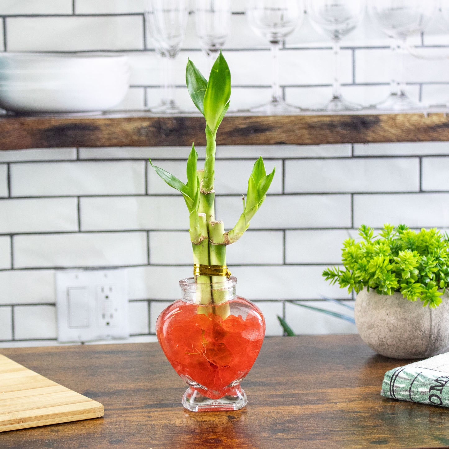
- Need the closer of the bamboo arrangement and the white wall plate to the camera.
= bamboo arrangement
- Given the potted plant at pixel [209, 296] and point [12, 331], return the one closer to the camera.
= potted plant at pixel [209, 296]
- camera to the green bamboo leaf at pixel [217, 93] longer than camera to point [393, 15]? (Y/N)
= N
